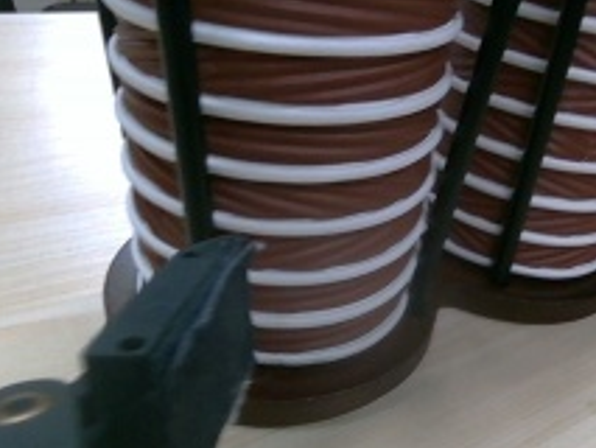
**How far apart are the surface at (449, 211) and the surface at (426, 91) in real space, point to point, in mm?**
The straight-line distance between the surface at (449, 211) and the surface at (426, 91) is 43 mm.

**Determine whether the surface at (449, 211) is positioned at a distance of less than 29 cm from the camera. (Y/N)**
Y

